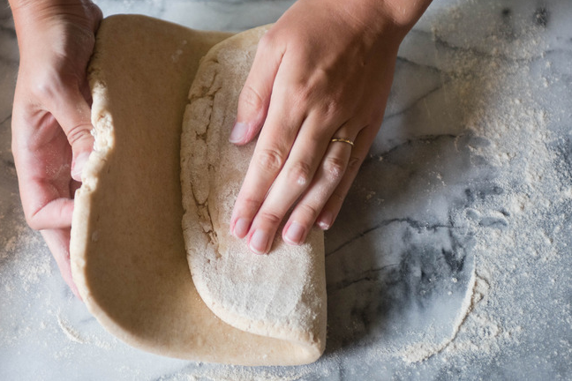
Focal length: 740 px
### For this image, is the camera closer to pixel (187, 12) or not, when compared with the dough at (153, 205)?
No.

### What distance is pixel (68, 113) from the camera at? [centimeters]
That's 44.9 centimeters.

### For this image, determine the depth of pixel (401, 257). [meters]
It's about 0.520 meters away.

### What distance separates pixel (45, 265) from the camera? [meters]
Depth: 0.537 meters.

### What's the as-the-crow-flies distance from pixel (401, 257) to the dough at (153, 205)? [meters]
Approximately 0.182 meters.

